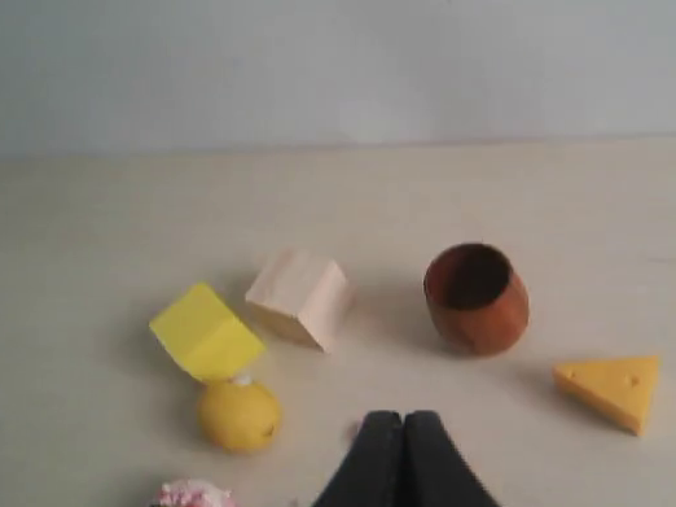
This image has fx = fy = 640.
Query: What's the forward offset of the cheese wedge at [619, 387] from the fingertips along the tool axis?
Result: Approximately 10.9 in.
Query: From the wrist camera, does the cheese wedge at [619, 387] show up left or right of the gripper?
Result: Right.
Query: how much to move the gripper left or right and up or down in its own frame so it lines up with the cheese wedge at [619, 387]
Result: Right: 5.9 in, then down: 5.6 in.
